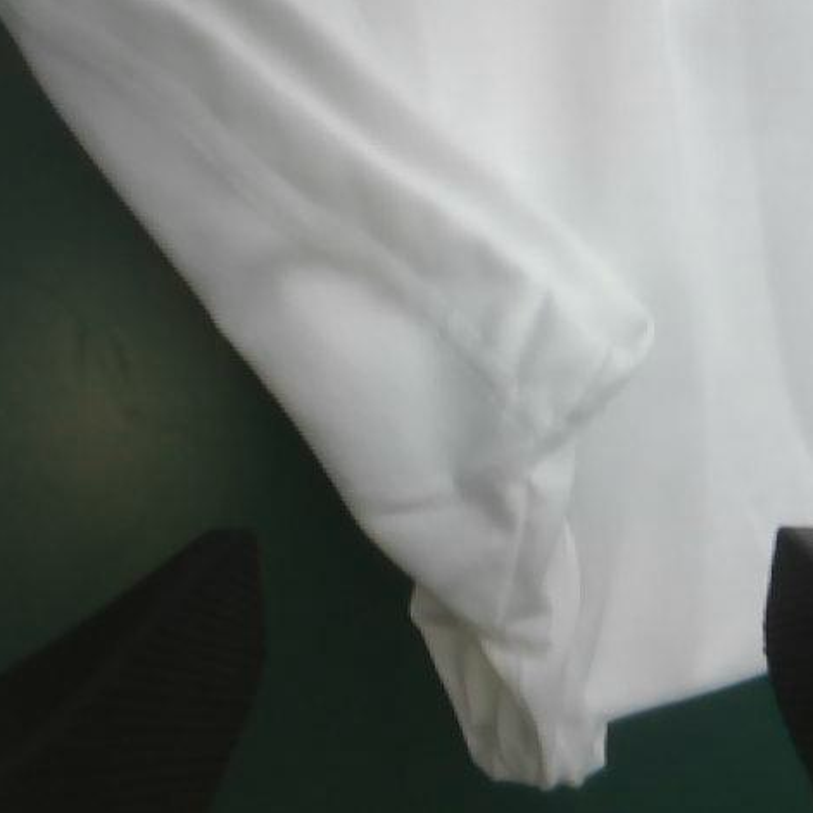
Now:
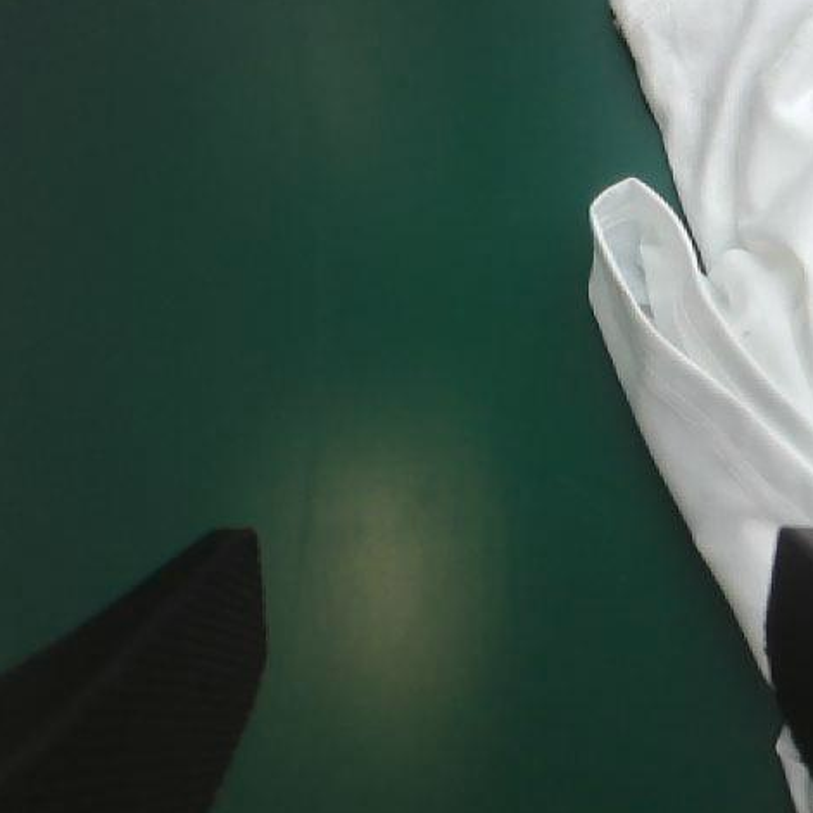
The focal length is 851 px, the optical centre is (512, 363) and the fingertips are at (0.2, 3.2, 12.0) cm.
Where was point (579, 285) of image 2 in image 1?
out of view
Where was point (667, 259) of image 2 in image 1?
out of view
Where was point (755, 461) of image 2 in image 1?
[262, 149]
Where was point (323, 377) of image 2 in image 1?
out of view
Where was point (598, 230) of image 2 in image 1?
out of view
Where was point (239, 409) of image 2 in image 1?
out of view
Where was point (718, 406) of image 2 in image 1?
[168, 39]
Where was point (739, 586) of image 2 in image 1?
[294, 387]
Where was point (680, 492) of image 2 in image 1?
[165, 235]
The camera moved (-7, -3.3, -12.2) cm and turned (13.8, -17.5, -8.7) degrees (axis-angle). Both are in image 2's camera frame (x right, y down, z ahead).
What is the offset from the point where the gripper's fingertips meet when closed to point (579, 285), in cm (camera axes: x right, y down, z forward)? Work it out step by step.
Same point in image 1: out of view, so can't triangulate
Depth by eye ≈ 33.2 cm
Right of the camera = (x − centre x) × depth ÷ focal length = (579 − 512) × 33.2 ÷ 851 = 2.6 cm
Down from the camera = (y − centre y) × depth ÷ focal length = (285 − 363) × 33.2 ÷ 851 = -3.0 cm
Offset = (right, down, depth) − fingertips = (2.6, -3.0, 33.2) − (0.2, 3.2, 12.0) = (2.4, -6.2, 21.2) cm
Is that point where the fingertips would close? no
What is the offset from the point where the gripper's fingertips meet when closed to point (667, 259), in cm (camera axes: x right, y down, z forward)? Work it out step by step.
Same point in image 1: out of view, so can't triangulate
Depth by eye ≈ 30.3 cm
Right of the camera = (x − centre x) × depth ÷ focal length = (667 − 512) × 30.3 ÷ 851 = 5.5 cm
Down from the camera = (y − centre y) × depth ÷ focal length = (259 − 363) × 30.3 ÷ 851 = -3.7 cm
Offset = (right, down, depth) − fingertips = (5.5, -3.7, 30.3) − (0.2, 3.2, 12.0) = (5.3, -6.9, 18.3) cm
Is that point where the fingertips would close? no
